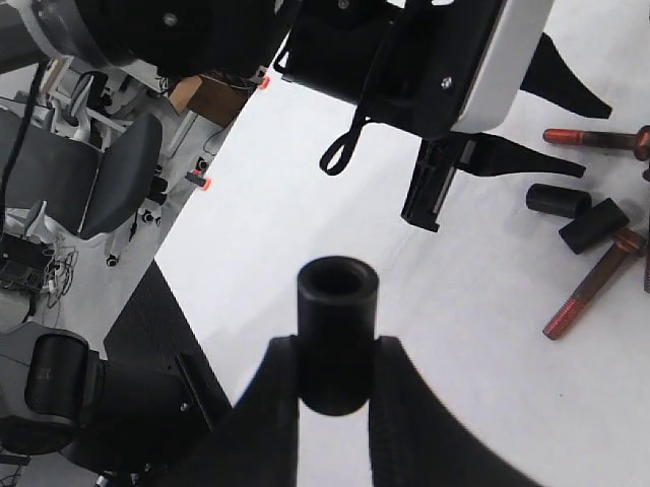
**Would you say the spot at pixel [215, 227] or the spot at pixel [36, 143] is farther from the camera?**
the spot at pixel [36, 143]

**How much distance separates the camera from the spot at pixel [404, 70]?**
23.9 cm

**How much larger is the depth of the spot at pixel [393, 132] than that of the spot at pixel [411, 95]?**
21.9 cm

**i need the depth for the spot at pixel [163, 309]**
63.3 cm

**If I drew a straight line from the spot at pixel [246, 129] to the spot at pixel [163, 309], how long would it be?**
26.0 cm

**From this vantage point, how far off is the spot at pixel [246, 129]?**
67.4 cm

